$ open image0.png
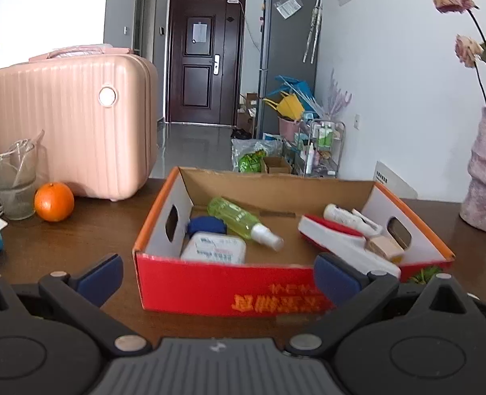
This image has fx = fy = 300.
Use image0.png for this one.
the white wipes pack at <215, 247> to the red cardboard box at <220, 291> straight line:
6 cm
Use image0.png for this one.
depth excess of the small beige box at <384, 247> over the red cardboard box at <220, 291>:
8 cm
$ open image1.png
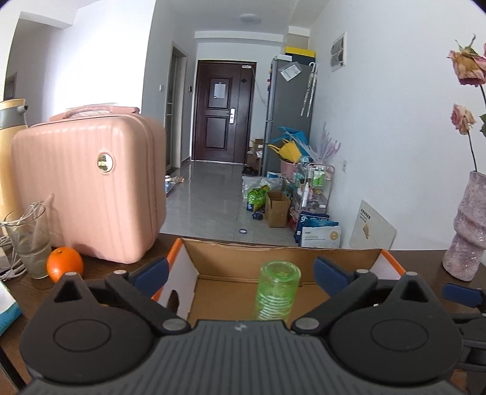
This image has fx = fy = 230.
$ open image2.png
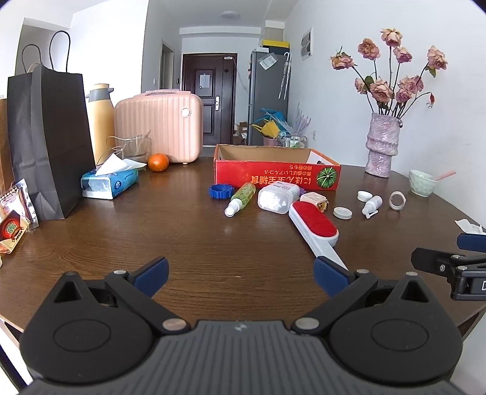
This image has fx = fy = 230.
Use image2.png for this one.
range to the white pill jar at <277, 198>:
43 cm
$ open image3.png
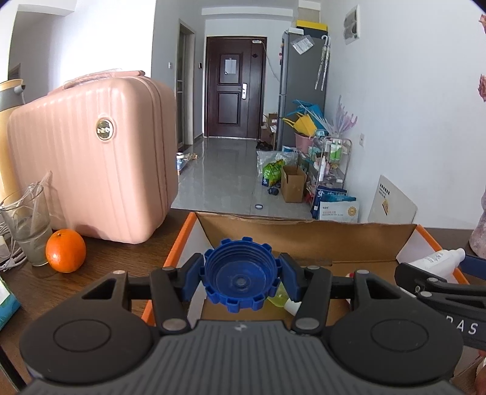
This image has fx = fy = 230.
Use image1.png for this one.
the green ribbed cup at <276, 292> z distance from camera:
15 cm
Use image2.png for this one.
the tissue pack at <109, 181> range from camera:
44 cm
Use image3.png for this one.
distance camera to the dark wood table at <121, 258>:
28 cm
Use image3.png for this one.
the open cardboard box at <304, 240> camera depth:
28 cm
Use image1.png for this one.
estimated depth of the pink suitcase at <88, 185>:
27 cm
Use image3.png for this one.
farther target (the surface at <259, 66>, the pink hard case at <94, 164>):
the surface at <259, 66>
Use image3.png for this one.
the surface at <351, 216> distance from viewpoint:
144 cm
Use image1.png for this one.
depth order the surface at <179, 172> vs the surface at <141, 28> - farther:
the surface at <179, 172>
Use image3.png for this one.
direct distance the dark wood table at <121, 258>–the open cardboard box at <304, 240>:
25 cm
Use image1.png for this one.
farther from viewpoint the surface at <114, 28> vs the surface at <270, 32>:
the surface at <270, 32>
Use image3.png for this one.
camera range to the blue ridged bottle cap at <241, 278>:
14 cm
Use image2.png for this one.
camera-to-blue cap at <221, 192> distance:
48 cm
